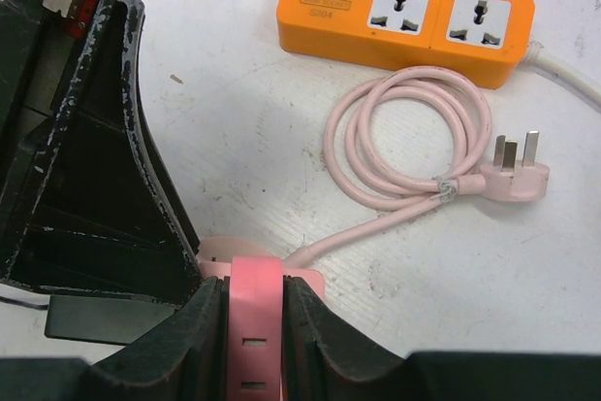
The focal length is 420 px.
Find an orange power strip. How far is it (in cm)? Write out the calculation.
Position in the image: (465, 36)
Endpoints: (281, 44), (528, 44)
Size in the image = 528 − 281 = 247 px
Physical size ≈ 15.5 cm
Depth = focal length × physical size / size in the image = 420 × 15.5 / 247 = 26.4 cm
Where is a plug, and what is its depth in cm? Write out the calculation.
Position in the image: (517, 179)
Endpoints: (514, 142), (514, 201)
Size in the image = 201 − 142 = 59 px
Physical size ≈ 3.3 cm
Depth = focal length × physical size / size in the image = 420 × 3.3 / 59 = 23.5 cm
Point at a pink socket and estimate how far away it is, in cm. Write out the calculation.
Position in the image: (257, 274)
Endpoints: (228, 357), (280, 358)
Size in the image = √((280 − 228)² + (358 − 357)²) = 52 px
Physical size ≈ 1.5 cm
Depth = focal length × physical size / size in the image = 420 × 1.5 / 52 = 12.1 cm
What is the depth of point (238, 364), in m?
0.123
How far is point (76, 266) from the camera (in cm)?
15.9
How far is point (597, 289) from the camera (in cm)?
24.7
